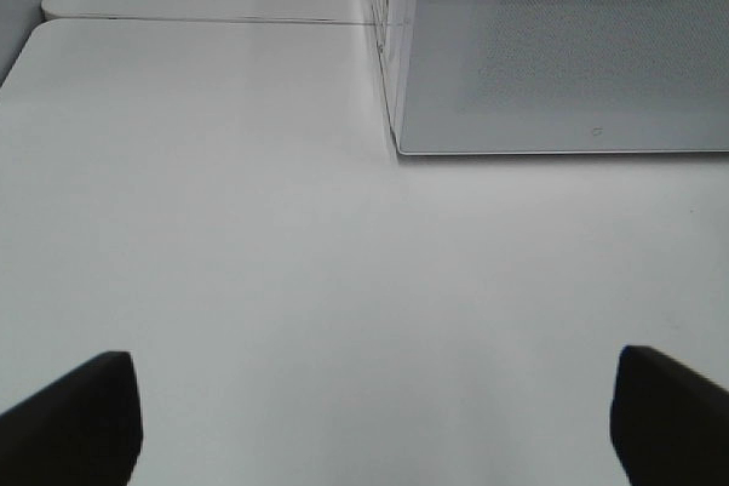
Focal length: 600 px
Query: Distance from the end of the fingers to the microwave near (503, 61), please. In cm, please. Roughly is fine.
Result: 40 centimetres.
